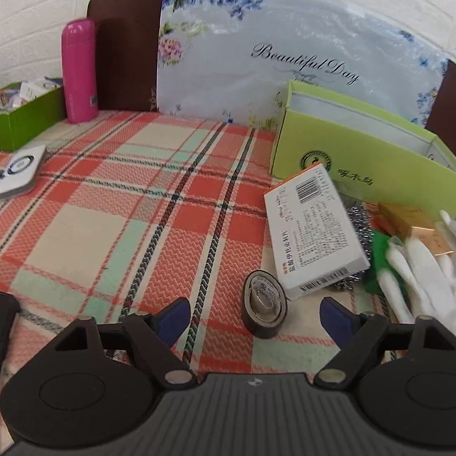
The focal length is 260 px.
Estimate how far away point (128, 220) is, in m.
0.216
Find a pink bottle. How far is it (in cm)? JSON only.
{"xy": [79, 70], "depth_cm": 29.2}
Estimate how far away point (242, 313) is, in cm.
17.1
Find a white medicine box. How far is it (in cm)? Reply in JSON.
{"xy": [316, 232], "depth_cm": 19.3}
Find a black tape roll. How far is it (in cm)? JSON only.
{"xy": [265, 303], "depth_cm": 17.0}
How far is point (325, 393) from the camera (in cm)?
5.4
